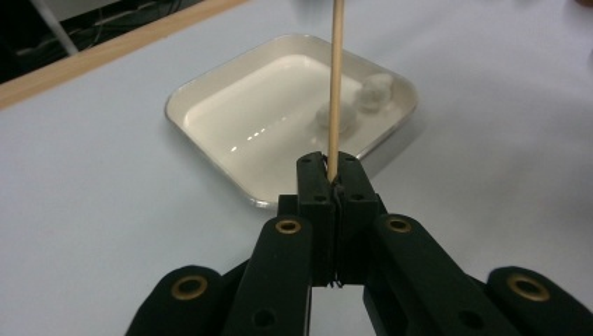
Work out how far the white square tray at column 210, row 90 is from the camera's viewpoint.
(A) 57 centimetres
(B) 26 centimetres
(C) 125 centimetres
(D) 274 centimetres
B
Can you tell how far the surface at column 390, row 193 is from the camera?
(A) 13 centimetres
(B) 19 centimetres
B
Would you say the surface at column 516, row 121 sits under 39 centimetres away from the camera?
(A) Yes
(B) No
A
